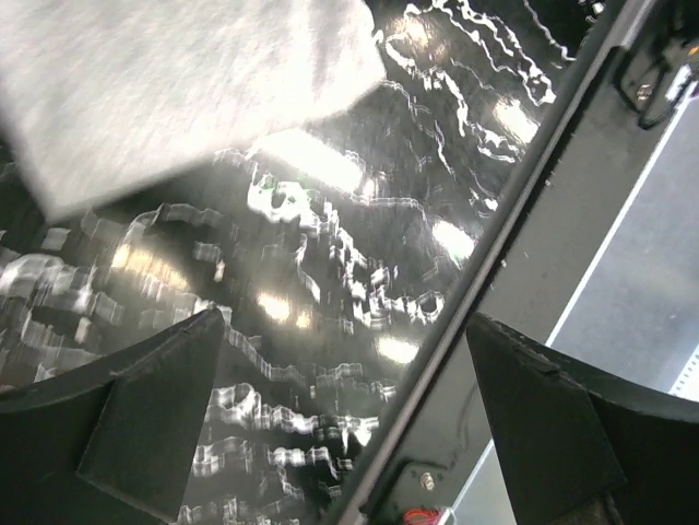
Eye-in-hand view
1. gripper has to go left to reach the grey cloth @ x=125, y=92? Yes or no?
Yes
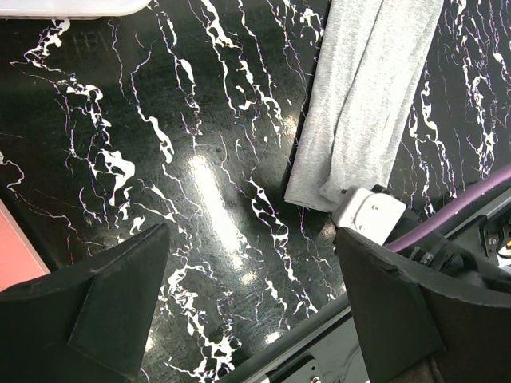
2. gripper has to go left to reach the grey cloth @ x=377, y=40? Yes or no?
No
